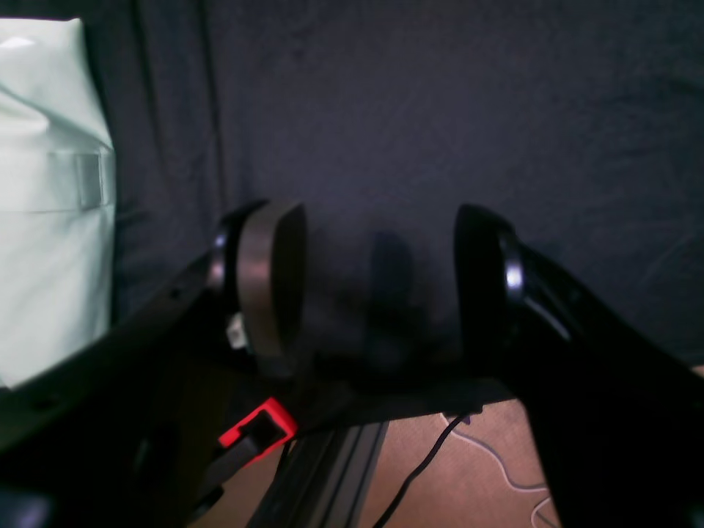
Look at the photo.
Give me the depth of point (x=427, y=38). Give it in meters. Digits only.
0.172
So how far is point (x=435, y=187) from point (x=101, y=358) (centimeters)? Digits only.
15.6
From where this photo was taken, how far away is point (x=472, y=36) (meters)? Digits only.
0.167
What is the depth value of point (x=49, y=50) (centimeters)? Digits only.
21.1
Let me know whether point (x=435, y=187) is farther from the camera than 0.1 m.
yes
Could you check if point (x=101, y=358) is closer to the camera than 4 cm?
no
